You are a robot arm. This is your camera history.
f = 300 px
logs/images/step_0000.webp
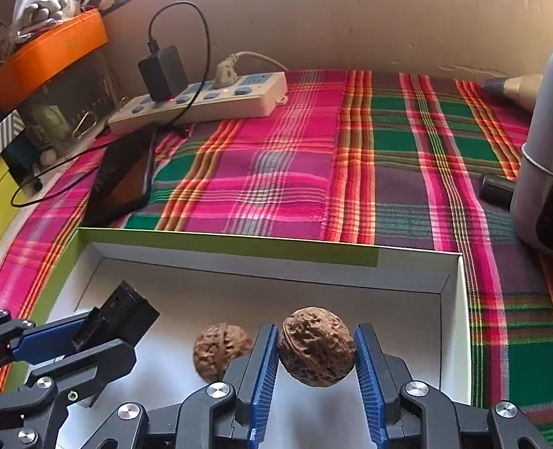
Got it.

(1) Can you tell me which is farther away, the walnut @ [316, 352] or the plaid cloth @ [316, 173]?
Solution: the plaid cloth
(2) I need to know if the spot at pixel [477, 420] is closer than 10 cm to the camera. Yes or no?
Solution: yes
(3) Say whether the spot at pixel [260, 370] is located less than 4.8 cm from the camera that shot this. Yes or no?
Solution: no
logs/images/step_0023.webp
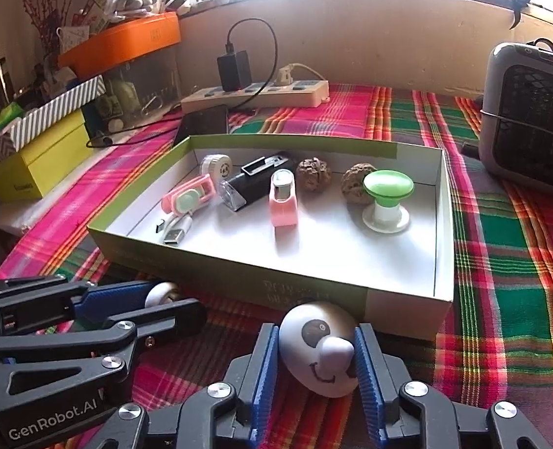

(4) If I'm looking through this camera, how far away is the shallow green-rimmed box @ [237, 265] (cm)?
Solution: 14.4 cm
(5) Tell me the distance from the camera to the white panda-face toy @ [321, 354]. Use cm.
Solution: 10.8 cm
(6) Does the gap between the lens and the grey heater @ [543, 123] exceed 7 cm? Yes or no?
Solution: yes
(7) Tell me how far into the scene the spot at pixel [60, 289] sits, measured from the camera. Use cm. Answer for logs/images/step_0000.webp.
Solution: 17.0 cm
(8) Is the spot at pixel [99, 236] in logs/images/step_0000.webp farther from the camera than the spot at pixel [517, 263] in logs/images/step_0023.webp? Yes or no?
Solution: yes
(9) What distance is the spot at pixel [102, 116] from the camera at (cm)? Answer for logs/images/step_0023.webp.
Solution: 55.9 cm
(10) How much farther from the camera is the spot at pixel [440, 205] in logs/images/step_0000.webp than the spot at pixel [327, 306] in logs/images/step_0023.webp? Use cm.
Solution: 5.3 cm
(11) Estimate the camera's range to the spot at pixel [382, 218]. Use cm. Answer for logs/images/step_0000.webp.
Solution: 18.2 cm
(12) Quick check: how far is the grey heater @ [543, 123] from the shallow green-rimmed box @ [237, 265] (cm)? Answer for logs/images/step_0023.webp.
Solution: 26.0 cm
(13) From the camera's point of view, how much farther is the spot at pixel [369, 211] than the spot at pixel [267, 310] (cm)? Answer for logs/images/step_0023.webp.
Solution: 4.3 cm
